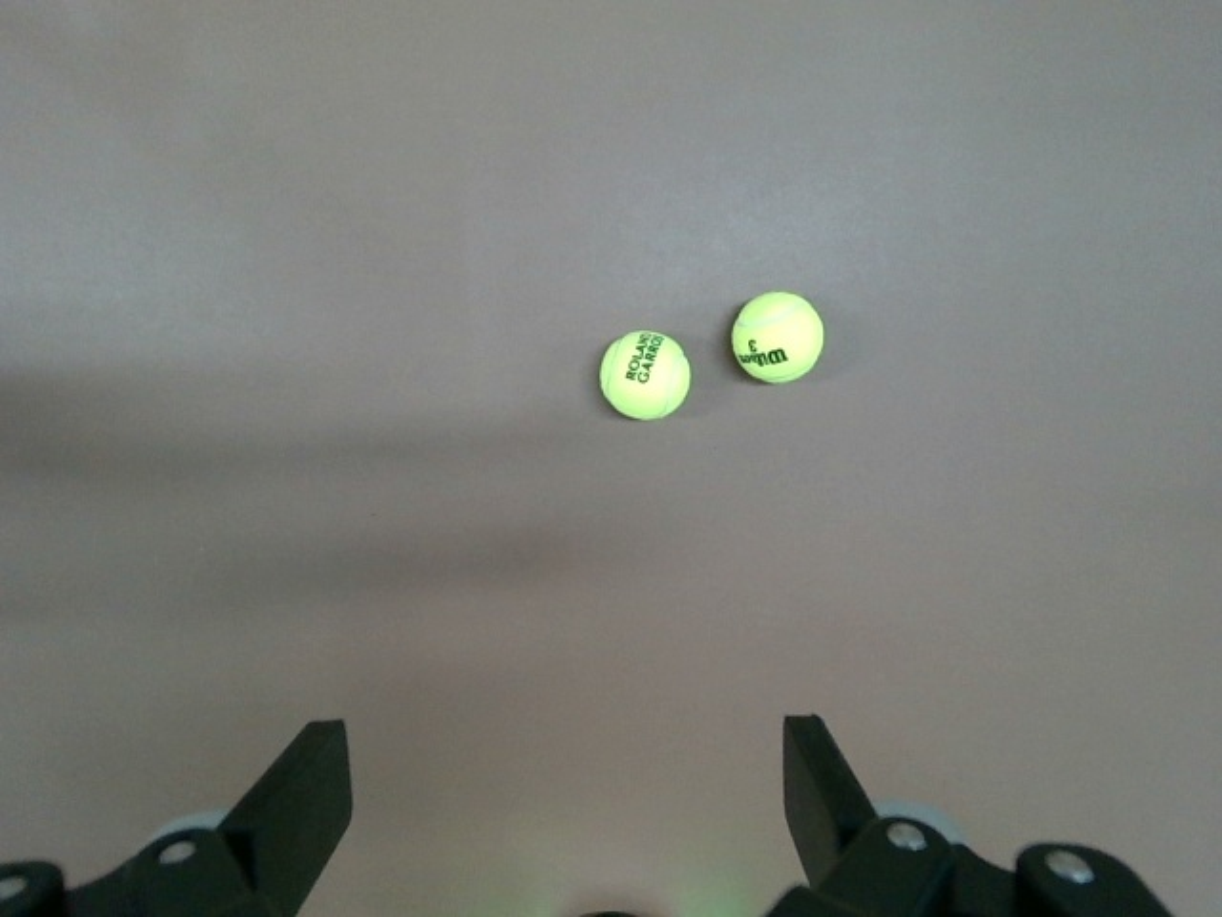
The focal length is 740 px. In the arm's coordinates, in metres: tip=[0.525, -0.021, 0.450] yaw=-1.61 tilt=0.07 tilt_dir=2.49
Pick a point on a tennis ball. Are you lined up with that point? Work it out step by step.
Tennis ball: at (646, 373)
Spot straight below the gripper: (620, 437)
Error right in the image ≈ 0.021 m
Error up in the image ≈ 0.056 m
Image right, in the arm's axes = (cos(yaw), sin(yaw)) = (cos(-1.61), sin(-1.61)) = (-0.039, -0.999)
Image up, in the arm's axes = (-sin(yaw), cos(yaw)) = (0.999, -0.039)
Move = error right * image right + error up * image up = 0.021 * (-0.039, -0.999) + 0.056 * (0.999, -0.039) = (0.055, -0.023) m
Target = tip + move = (0.525, -0.021) + (0.055, -0.023) = (0.580, -0.044) m
Distance to move = sqrt(0.055^2 + (-0.023)^2) = 0.060 m
Lined up (within 0.02 m)? 0.060 >= 0.02, so no
